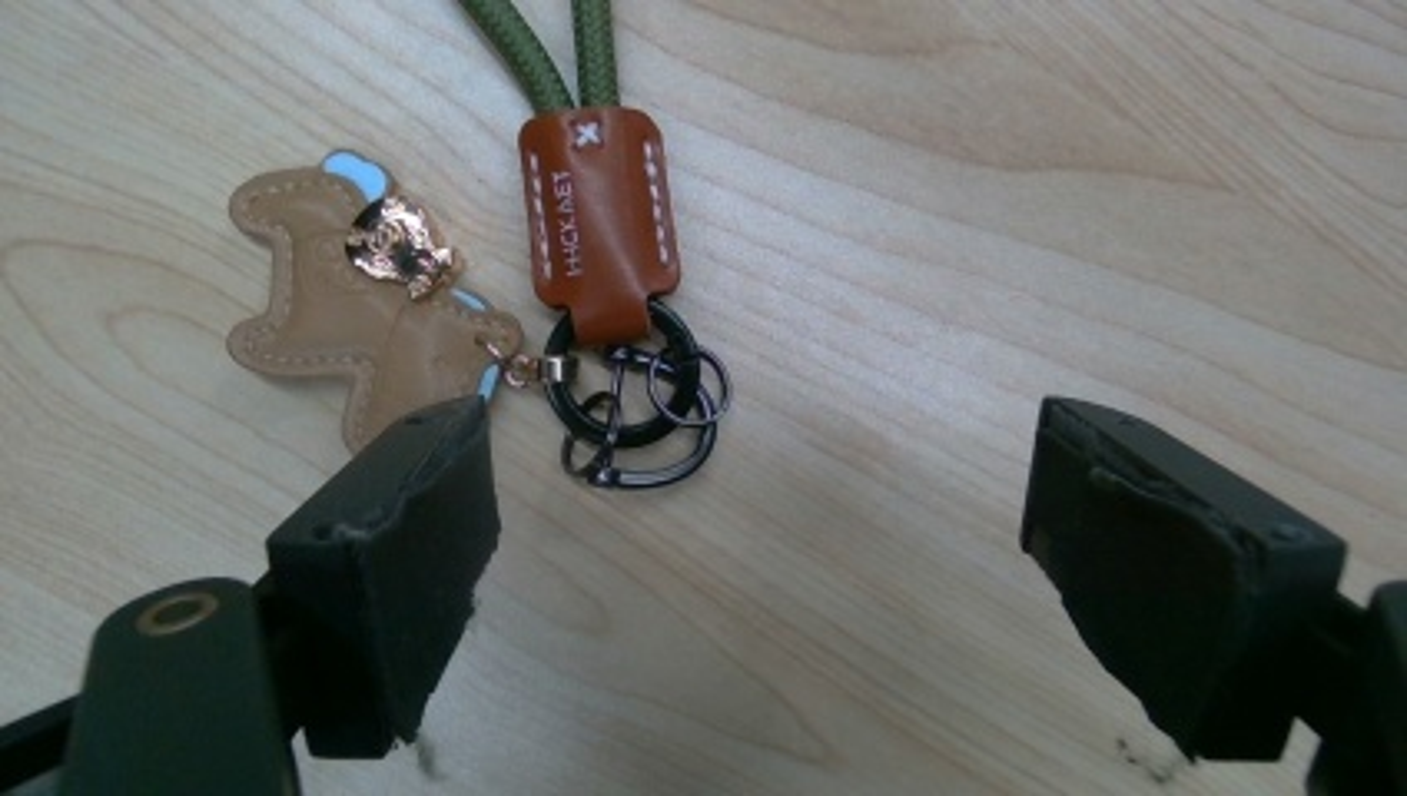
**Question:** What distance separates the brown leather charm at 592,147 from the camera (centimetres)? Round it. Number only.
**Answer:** 12

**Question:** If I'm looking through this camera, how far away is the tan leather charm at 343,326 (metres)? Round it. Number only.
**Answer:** 0.12

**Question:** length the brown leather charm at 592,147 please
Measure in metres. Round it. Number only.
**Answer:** 0.04

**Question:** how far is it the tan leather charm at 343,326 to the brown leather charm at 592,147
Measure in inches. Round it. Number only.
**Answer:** 2

